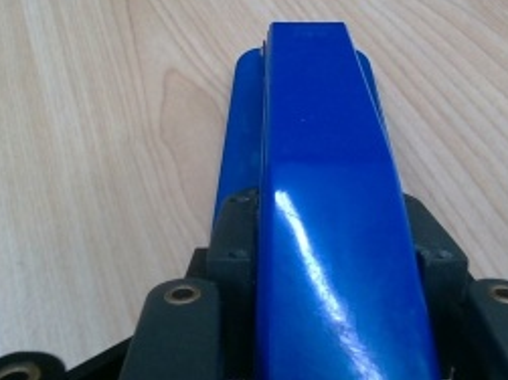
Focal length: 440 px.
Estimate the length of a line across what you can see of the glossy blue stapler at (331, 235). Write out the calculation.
True size: about 2.7 cm
Edges: (257, 249), (408, 222)
Size in the image = sqrt((408 - 257)^2 + (249 - 222)^2) = 153 px
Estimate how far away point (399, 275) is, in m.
0.07
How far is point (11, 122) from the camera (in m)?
0.16
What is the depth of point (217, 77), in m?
0.17
